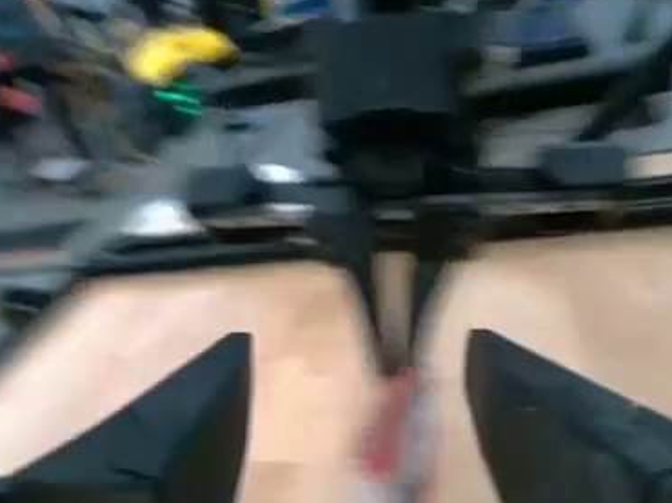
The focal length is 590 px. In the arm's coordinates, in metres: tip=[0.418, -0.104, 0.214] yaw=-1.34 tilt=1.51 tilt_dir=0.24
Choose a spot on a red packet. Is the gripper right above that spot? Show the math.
Red packet: at (393, 460)
Going straight down, the gripper lands: below the picture
Error right in the picture ≈ 0.001 m
Error up in the picture ≈ 0.055 m
Picture right, in the arm's axes = (cos(yaw), sin(yaw)) = (cos(-1.34), sin(-1.34)) = (0.229, -0.973)
Picture up, in the arm's axes = (-sin(yaw), cos(yaw)) = (0.973, 0.229)
Move = error right · picture right + error up · picture up = 0.001 · (0.229, -0.973) + 0.055 · (0.973, 0.229) = (0.054, 0.012) m
Goal = tip + move = (0.418, -0.104) + (0.054, 0.012) = (0.472, -0.092) m
Length of the move = √(0.054² + 0.012²) = 0.055 m
Lined up (within 0.02 m)? 0.055 ≥ 0.02, so no
